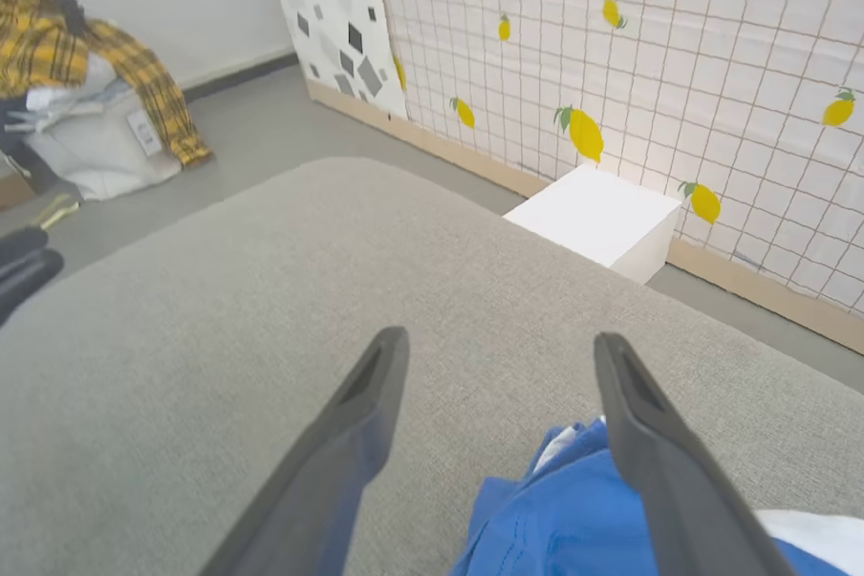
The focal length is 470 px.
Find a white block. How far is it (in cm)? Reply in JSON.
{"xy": [595, 213], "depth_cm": 83.9}
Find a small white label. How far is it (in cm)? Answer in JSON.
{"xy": [137, 117], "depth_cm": 122.4}
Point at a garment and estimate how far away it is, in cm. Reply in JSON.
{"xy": [35, 41], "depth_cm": 101.9}
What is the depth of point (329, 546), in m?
0.069
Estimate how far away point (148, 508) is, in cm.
27.9
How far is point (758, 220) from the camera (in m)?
0.761
